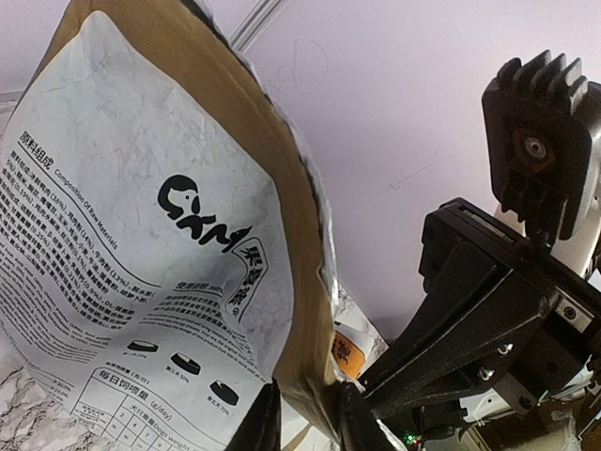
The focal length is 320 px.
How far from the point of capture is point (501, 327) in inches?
3.68

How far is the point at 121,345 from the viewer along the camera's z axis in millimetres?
135

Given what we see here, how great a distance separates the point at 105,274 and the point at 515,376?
7.05 inches

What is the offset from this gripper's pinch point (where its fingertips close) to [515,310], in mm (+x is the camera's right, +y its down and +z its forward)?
(74, -25, 2)

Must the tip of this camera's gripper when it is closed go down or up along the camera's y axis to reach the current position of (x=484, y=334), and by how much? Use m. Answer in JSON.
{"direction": "up", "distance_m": 0.018}

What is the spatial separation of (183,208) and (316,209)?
45 mm

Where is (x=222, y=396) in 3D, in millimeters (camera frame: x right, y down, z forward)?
(-48, 93, 159)

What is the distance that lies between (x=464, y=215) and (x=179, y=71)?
0.448 feet

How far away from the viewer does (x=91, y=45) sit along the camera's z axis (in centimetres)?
7.6

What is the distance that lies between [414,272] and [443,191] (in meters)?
0.169

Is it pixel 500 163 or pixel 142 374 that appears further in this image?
pixel 142 374

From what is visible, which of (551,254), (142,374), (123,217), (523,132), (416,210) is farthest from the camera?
(416,210)

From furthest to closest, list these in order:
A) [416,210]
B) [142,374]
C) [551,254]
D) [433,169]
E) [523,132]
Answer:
1. [416,210]
2. [433,169]
3. [142,374]
4. [551,254]
5. [523,132]

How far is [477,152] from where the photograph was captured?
48.4cm

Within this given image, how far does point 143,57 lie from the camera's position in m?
0.084

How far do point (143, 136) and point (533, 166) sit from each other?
0.396 feet

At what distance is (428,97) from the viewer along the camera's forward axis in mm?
491

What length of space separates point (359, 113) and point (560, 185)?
0.524m

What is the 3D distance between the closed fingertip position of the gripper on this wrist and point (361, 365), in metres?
0.079

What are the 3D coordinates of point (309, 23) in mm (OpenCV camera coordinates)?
(6, -410, 535)

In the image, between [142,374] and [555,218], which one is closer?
[555,218]

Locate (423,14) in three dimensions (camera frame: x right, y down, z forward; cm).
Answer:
(20.8, -38.4, 44.4)

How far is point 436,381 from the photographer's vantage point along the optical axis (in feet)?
0.385

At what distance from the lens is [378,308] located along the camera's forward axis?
65.2 cm

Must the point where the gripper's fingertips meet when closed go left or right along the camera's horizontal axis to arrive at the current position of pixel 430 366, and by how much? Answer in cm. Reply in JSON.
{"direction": "right", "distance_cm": 4.2}

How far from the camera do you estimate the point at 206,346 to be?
155 mm

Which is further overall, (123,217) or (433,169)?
(433,169)
